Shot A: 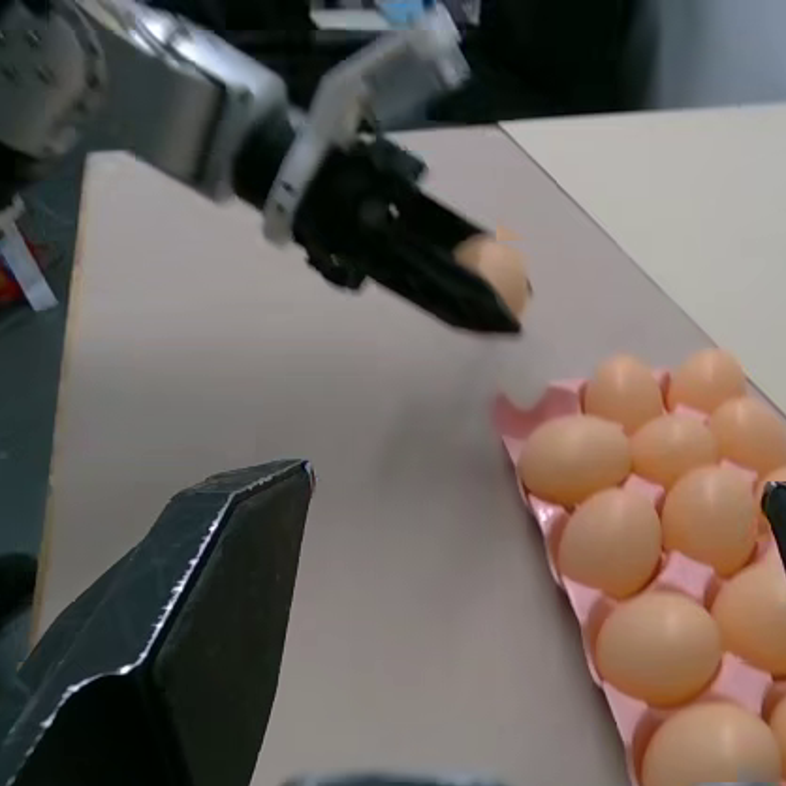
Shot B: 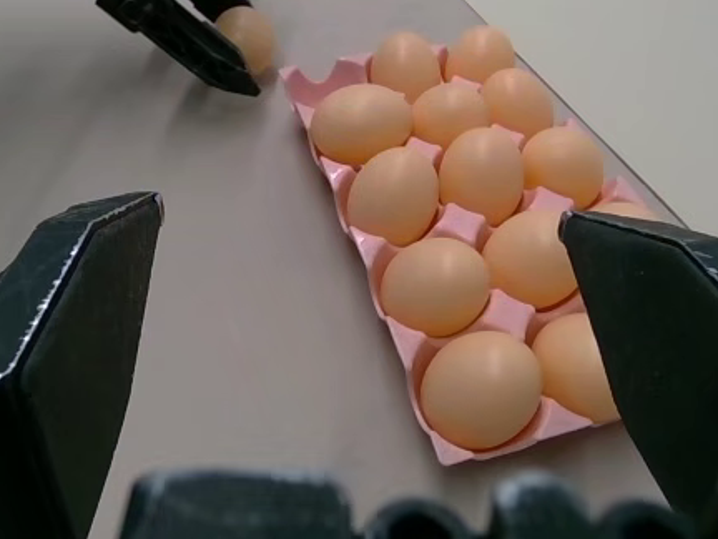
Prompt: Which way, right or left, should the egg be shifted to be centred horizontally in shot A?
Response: left

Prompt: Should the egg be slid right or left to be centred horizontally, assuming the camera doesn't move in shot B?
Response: left

